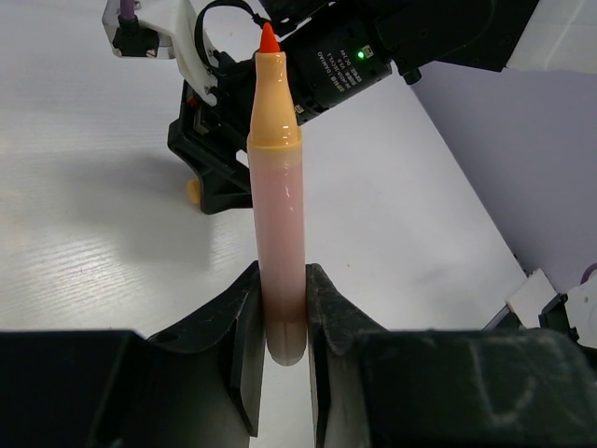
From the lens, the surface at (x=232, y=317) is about 0.088 m away.
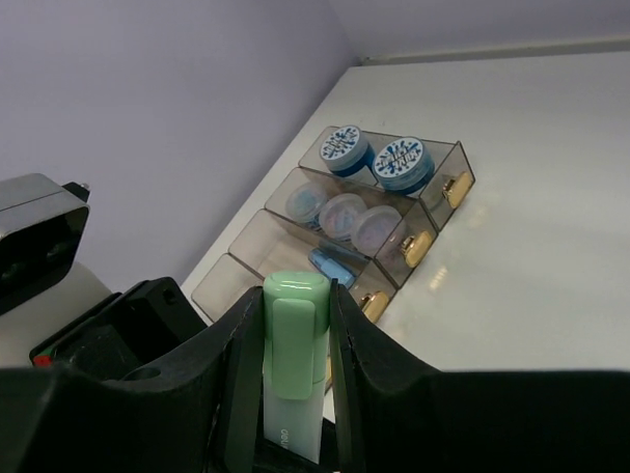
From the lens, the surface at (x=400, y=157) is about 0.460 m away.
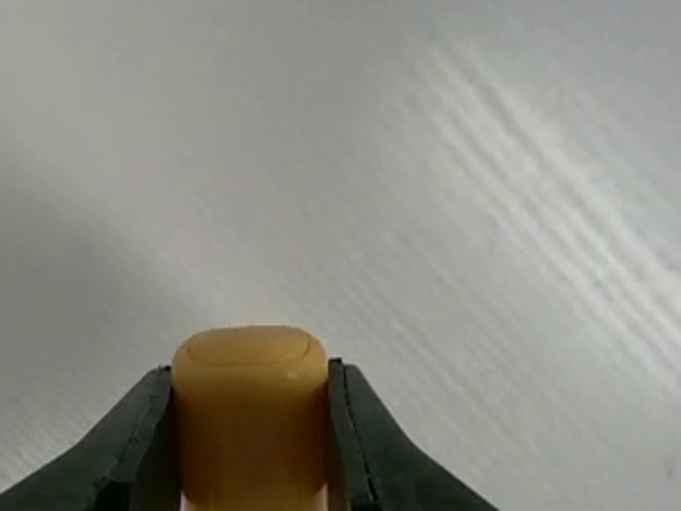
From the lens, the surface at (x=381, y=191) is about 0.234 m away.
